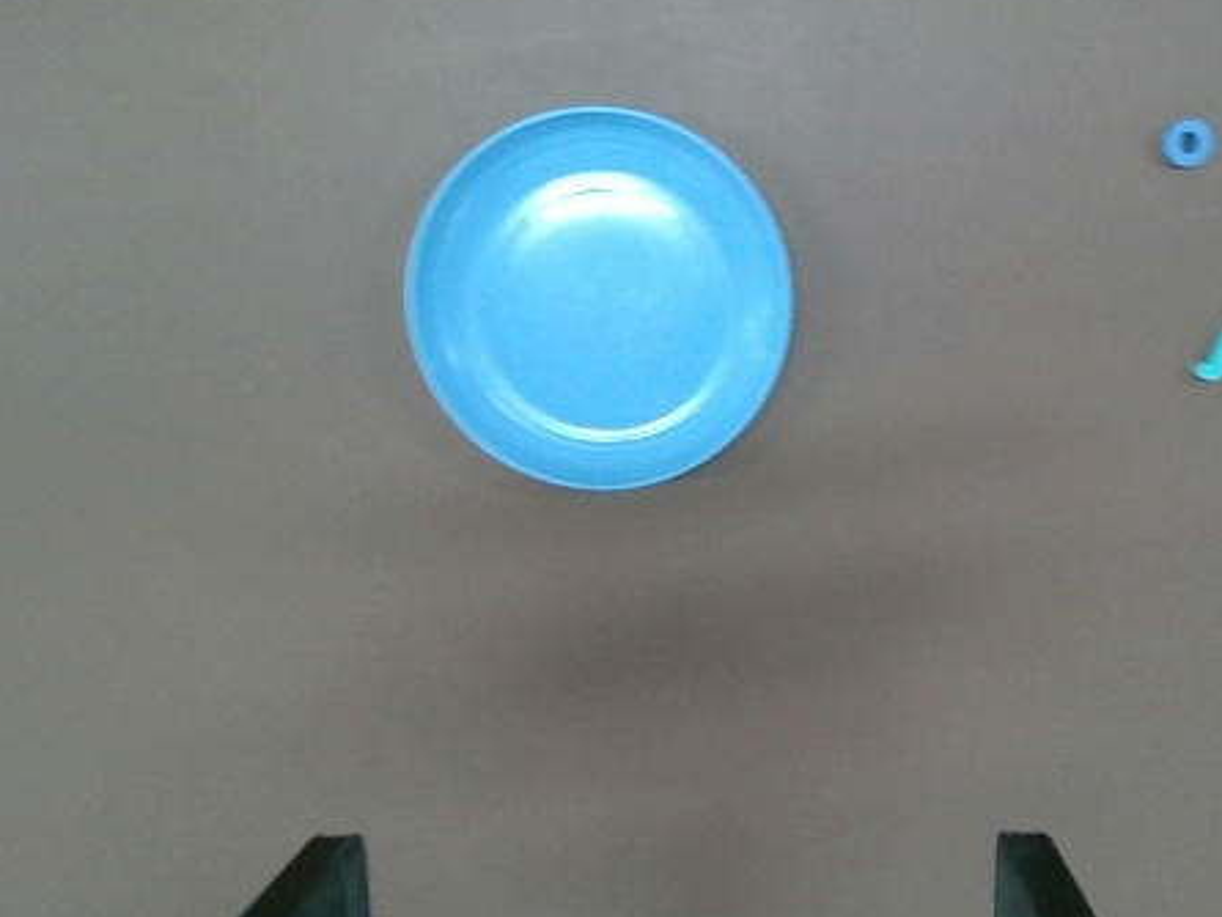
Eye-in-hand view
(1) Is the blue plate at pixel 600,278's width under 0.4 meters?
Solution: yes
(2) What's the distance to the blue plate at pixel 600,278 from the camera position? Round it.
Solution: 0.57 meters
